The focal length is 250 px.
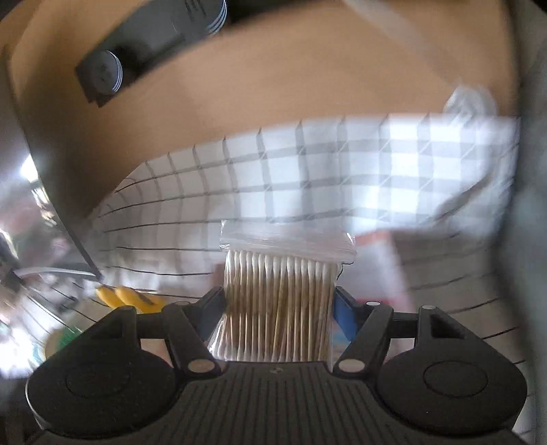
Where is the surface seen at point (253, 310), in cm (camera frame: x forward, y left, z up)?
(12.3, 1.3, -3.8)

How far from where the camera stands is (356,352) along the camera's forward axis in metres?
0.06

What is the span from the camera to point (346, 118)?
24.8 cm

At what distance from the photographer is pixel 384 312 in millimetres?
84

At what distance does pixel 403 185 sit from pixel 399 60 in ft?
0.45

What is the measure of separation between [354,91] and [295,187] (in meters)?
0.13

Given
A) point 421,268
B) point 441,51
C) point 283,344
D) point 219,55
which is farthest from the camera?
point 421,268

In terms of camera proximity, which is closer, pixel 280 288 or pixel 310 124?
pixel 280 288

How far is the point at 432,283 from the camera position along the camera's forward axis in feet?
0.83

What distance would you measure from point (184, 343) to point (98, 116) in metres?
0.40

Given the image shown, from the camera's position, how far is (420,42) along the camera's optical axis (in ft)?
0.54

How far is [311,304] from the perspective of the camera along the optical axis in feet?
0.39

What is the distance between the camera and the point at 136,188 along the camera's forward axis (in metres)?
0.37

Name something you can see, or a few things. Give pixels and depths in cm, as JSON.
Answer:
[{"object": "checked cloth", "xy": [342, 171], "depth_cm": 27.9}, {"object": "pink box", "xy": [379, 266], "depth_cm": 27.8}, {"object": "cotton swab bag", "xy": [280, 302], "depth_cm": 12.1}]

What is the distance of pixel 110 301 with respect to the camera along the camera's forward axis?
28.6cm

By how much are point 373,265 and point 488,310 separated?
0.508 feet

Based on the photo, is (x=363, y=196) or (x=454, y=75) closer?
(x=454, y=75)

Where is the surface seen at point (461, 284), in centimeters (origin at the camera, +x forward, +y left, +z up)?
(23.8, -21.4, -5.8)
